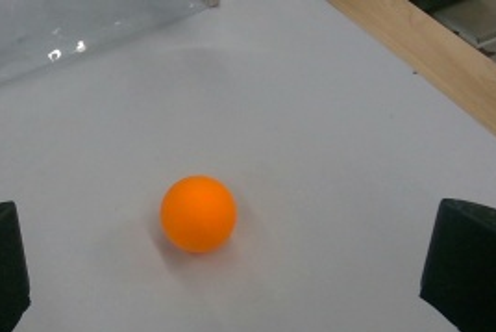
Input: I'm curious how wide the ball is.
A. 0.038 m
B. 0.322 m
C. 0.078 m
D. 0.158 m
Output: A.
